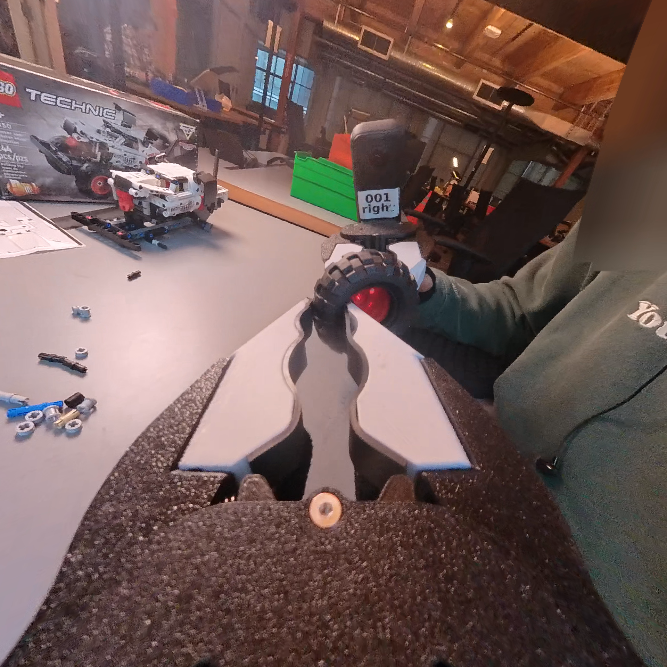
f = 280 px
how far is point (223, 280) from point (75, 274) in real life 14.6 centimeters
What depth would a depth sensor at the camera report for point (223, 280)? 37.0 centimeters
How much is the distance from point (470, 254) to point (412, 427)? 107.3 centimeters
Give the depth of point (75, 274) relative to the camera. 28.6 centimeters
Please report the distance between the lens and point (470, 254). 98.9 centimeters
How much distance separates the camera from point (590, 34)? 268.0 centimeters
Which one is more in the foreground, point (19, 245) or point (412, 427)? point (412, 427)
